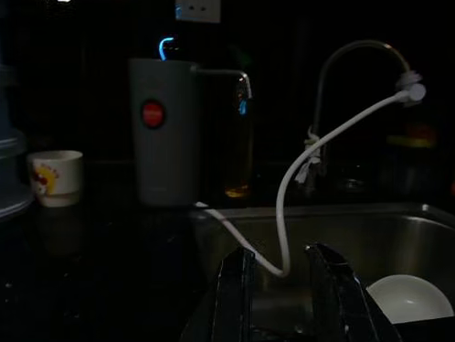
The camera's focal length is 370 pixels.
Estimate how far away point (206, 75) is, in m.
0.57
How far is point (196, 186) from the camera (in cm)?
66.2
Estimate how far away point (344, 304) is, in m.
0.08
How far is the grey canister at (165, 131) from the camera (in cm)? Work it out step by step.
True size ≈ 10.8 cm
Endpoints: (133, 133), (199, 129)
Size in pixels = √((199 − 133)² + (133 − 129)²) = 66 px
Depth = focal length × true size / size in pixels = 370 × 10.8 / 66 = 60.5 cm
